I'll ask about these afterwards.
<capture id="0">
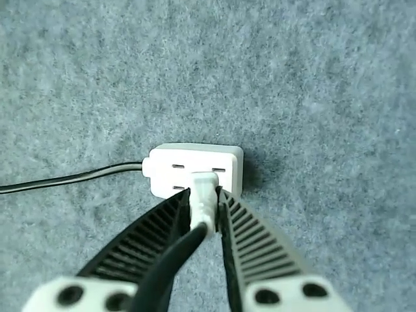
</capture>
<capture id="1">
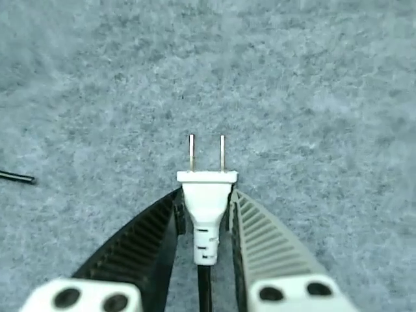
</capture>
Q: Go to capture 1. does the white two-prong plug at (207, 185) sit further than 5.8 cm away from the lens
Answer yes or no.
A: Yes.
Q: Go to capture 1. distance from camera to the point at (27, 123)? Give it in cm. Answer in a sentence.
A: I'd say 12.6 cm.
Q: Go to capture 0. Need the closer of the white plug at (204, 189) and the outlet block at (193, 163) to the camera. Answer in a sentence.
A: It's the white plug.
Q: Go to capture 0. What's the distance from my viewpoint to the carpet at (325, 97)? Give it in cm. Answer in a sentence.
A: The depth is 15.2 cm.
